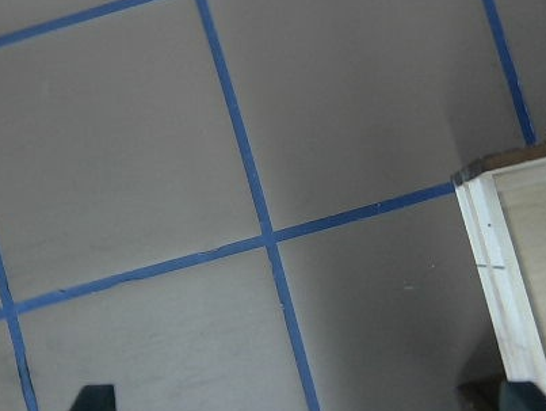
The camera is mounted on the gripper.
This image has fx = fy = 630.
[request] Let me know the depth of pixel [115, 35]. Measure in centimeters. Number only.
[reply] 56.0
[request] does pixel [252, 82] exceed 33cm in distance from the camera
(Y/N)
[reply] Y
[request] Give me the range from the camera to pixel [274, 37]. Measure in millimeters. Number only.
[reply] 555
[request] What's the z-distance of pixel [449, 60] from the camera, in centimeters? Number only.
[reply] 55.0
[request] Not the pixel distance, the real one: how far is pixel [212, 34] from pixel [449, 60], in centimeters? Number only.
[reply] 21.2
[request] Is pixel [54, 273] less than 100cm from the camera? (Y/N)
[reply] Y
